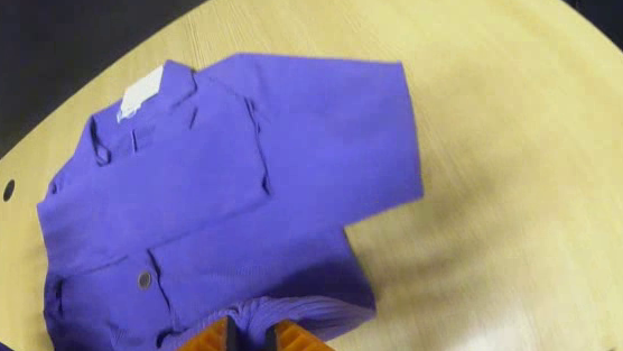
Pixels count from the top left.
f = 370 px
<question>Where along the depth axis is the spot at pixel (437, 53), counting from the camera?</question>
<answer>~332 millimeters</answer>
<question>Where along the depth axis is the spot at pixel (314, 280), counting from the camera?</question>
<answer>~269 millimeters</answer>
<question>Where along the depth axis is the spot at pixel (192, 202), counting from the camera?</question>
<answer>~343 millimeters</answer>
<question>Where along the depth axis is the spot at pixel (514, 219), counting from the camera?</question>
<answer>~241 millimeters</answer>
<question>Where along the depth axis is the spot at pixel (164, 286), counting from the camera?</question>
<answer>~304 millimeters</answer>
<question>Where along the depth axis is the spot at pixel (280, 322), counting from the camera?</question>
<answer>~138 millimeters</answer>
